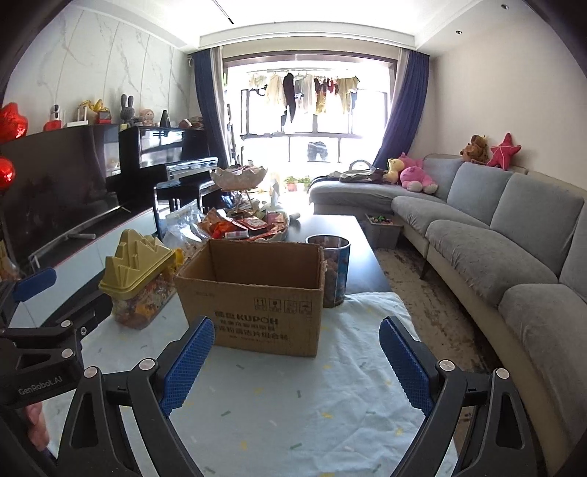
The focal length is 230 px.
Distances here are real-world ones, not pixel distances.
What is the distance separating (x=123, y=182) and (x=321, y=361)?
203.9cm

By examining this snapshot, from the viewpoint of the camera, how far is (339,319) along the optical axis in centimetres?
44.8

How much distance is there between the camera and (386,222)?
1.801 meters

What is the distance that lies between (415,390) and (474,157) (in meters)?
2.244

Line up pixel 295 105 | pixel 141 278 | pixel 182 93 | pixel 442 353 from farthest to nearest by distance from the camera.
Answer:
pixel 295 105, pixel 182 93, pixel 442 353, pixel 141 278

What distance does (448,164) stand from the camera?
1.801 metres

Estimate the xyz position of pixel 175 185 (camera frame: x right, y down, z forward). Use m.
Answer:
(-1.242, -0.695, 2.017)

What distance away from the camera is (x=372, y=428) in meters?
0.229

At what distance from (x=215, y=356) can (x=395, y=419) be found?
0.313 metres

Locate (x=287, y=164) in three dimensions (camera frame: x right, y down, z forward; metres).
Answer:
(-0.183, -1.689, 4.090)

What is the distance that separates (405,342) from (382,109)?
3940 mm

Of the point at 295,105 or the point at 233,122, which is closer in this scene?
the point at 295,105

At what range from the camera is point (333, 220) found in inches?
42.55

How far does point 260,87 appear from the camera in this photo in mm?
2818

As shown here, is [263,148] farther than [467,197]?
Yes

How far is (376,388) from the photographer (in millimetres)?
292

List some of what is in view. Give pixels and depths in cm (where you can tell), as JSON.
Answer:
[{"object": "dark table", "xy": [363, 258], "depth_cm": 71.0}, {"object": "grey sofa", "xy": [495, 250]}, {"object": "round tin", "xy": [330, 268]}]

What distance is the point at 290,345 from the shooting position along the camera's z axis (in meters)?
0.346
